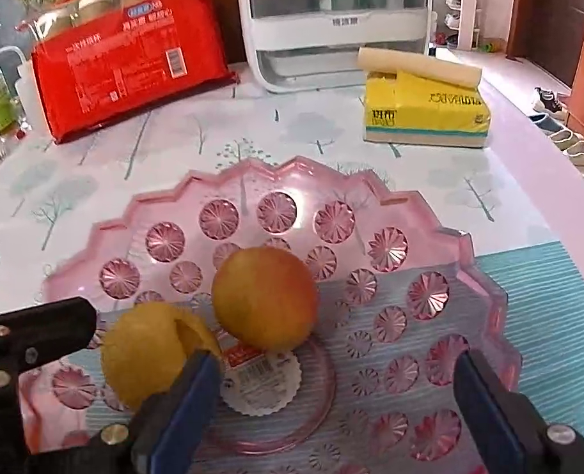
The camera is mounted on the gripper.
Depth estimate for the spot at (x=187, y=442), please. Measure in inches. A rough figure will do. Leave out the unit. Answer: 3
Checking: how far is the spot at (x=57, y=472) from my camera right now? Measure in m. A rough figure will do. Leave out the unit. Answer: 0.06
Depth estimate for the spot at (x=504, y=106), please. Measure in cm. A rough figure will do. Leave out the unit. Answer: 45
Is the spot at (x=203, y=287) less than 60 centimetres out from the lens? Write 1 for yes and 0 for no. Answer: 1
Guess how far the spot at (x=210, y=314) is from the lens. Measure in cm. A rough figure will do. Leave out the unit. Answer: 27
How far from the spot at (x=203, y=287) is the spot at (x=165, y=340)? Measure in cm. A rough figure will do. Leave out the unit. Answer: 9
